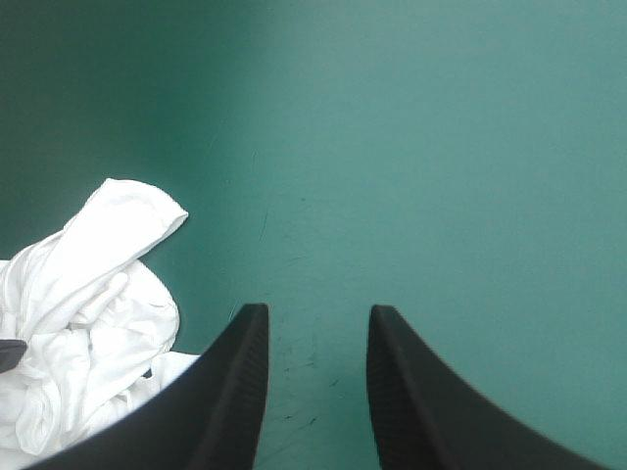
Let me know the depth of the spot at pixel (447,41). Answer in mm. About 477 millimeters
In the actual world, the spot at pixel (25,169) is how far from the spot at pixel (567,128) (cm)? About 50.3 centimeters
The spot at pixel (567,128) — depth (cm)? About 43.8 centimeters
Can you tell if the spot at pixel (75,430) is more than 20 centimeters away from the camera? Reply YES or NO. YES
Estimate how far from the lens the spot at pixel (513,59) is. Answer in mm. About 465 millimeters
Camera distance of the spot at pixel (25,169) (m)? About 0.465 meters
